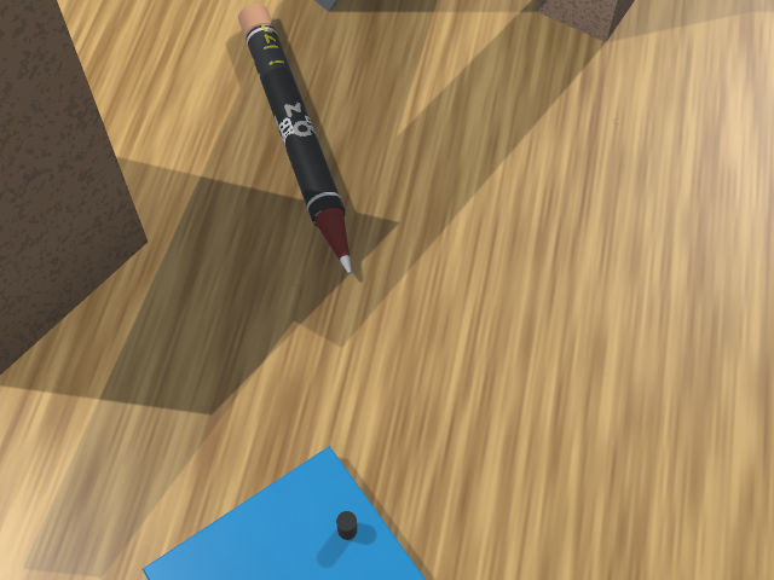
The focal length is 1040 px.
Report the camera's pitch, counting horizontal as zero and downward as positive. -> around 61 degrees
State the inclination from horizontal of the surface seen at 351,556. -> around 0 degrees
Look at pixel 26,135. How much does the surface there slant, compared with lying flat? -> around 90 degrees
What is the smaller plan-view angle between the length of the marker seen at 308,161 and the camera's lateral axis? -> around 71 degrees
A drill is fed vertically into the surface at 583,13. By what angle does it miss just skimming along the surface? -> around 0 degrees
